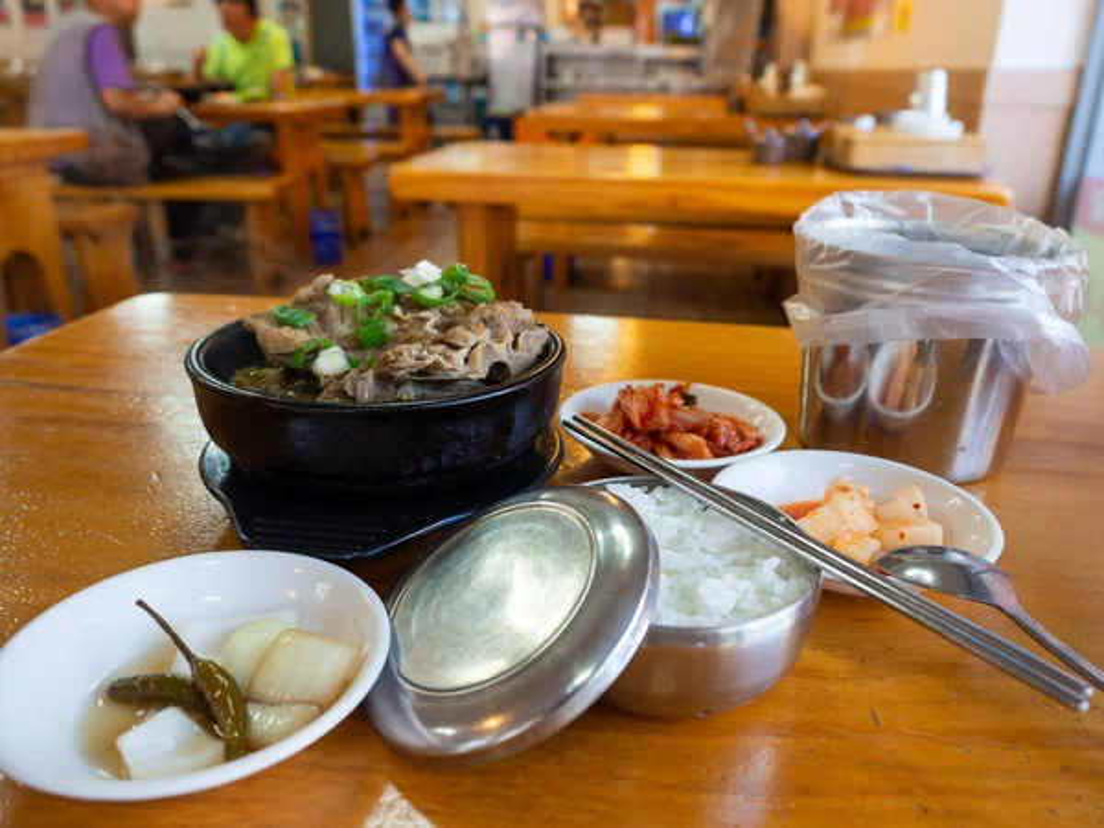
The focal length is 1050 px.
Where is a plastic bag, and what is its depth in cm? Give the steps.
Location: (941, 280)
Edges: (797, 251), (1081, 306)
Span in the image = √((1081 − 797)² + (306 − 251)²) = 289 px
True span ≈ 14.0 cm
Distance from the camera = focal length × true span / span in the image = 1050 × 14.0 / 289 = 50.9 cm
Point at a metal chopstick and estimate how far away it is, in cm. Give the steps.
Location: (851, 571)
Edges: (571, 420), (1086, 700)
Span in the image = √((1086 − 571)² + (700 − 420)²) = 586 px
True span ≈ 20.3 cm
Distance from the camera = focal length × true span / span in the image = 1050 × 20.3 / 586 = 36.4 cm
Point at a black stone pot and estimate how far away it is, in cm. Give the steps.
Location: (368, 429)
Edges: (199, 414), (534, 437)
Span in the image = √((534 − 199)² + (437 − 414)²) = 336 px
True span ≈ 14.0 cm
Distance from the camera = focal length × true span / span in the image = 1050 × 14.0 / 336 = 43.8 cm
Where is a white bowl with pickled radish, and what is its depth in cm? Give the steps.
Location: (884, 499)
Edges: (725, 470), (1001, 532)
Span in the image = √((1001 − 725)² + (532 − 470)²) = 283 px
True span ≈ 13.1 cm
Distance from the camera = focal length × true span / span in the image = 1050 × 13.1 / 283 = 48.6 cm
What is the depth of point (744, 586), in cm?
37.7
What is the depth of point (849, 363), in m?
0.525
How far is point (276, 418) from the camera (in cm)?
42.2
